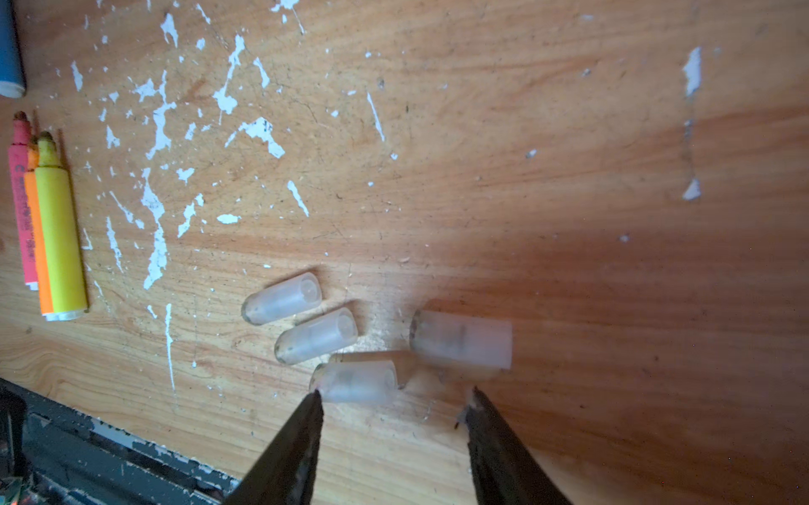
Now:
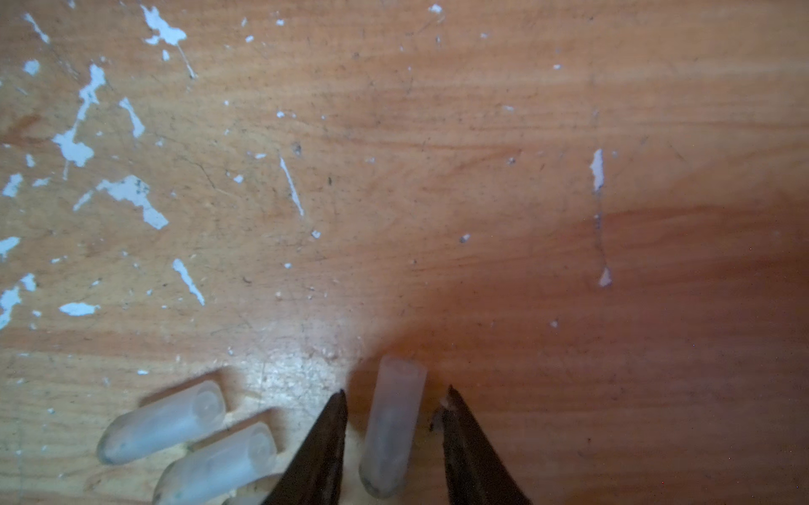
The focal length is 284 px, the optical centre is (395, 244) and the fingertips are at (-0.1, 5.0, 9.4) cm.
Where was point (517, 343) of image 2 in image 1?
[580, 256]
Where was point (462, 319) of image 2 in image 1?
[524, 231]
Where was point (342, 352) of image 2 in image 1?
[412, 258]
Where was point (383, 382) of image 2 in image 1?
[446, 285]
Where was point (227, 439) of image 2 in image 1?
[322, 317]
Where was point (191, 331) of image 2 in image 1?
[298, 236]
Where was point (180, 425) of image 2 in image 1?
[292, 298]
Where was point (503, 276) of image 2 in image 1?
[570, 190]
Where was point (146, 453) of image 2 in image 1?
[271, 318]
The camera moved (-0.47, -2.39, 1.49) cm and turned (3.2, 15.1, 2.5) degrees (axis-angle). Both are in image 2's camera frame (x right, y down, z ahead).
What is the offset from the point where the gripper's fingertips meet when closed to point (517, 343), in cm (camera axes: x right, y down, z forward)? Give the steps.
In image 1: (580, 256)
Lens distortion: small
Without the rotation = (580, 256) rotated by (-3.2, -15.1, -2.5) degrees = (488, 264)
Shift in y = 264 - 343 = -79 px
Pixels from centre = 264 - 244 = 20 px
Depth = (focal length * move down - pixels from centre * move ahead) / shift = (284 * (-2.39) - 20 * 1.49) / (-79) = (-678.76 - 29.8) / (-79) = -708.56 / (-79) = 9.0 cm
Right of the camera: about 3.9 cm
Down from the camera: about 2.9 cm
From the fingertips = (right, down, depth) - fingertips = (3.9, 2.9, 9.0) - (-0.1, 5.0, 9.4) = (4.0, -2.1, -0.4) cm
Is that point where the fingertips would close? no
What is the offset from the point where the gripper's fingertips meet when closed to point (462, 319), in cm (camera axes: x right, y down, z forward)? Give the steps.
In image 1: (524, 231)
Lens distortion: small
Without the rotation = (524, 231) rotated by (-3.2, -15.1, -2.5) degrees = (441, 244)
Shift in y = 244 - 319 = -75 px
Pixels from centre = 244 - 244 = 0 px
Depth = (focal length * move down - pixels from centre * move ahead) / shift = (284 * (-2.39) - 0 * 1.49) / (-75) = (-678.76 - 0) / (-75) = -678.76 / (-75) = 9.1 cm
Right of the camera = (x - centre x) * depth / focal length = (462 - 395) * 9.1 / 284 = 2.1 cm
Down from the camera = (y - centre y) * depth / focal length = (319 - 244) * 9.1 / 284 = 2.4 cm
From the fingertips = (right, down, depth) - fingertips = (2.1, 2.4, 9.1) - (-0.1, 5.0, 9.4) = (2.2, -2.6, -0.3) cm
Is that point where the fingertips would close? no
